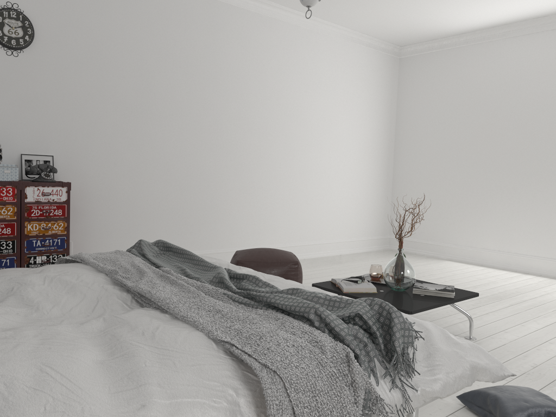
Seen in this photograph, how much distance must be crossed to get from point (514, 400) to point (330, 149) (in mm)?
4638

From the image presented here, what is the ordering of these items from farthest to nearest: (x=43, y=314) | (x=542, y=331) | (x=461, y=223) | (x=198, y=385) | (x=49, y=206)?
(x=461, y=223) → (x=49, y=206) → (x=542, y=331) → (x=43, y=314) → (x=198, y=385)

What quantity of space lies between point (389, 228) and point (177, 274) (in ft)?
18.4

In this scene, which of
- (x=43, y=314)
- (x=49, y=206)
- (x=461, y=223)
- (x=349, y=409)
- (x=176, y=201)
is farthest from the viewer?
(x=461, y=223)

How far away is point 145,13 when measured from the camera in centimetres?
462

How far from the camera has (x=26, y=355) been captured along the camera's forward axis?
121 centimetres

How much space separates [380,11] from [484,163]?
2.35 metres

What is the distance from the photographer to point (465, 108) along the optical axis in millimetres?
6452

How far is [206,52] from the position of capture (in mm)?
5073

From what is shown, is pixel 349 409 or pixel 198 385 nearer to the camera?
pixel 198 385

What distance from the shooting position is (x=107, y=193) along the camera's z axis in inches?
178

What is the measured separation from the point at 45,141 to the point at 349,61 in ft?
13.4

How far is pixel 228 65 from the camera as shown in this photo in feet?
17.3

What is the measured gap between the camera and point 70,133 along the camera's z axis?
425 centimetres

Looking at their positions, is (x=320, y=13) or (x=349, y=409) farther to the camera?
(x=320, y=13)

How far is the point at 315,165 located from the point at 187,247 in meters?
2.08

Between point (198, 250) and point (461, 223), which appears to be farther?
point (461, 223)

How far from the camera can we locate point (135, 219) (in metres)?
4.71

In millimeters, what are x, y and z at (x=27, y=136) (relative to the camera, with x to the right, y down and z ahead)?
(-2093, -602, 4031)

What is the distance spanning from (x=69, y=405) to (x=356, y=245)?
6.07 m

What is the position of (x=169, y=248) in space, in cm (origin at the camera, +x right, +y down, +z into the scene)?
(-63, 23, 282)

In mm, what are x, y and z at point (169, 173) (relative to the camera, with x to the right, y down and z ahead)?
(-1104, -357, 4908)

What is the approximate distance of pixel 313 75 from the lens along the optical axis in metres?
6.10
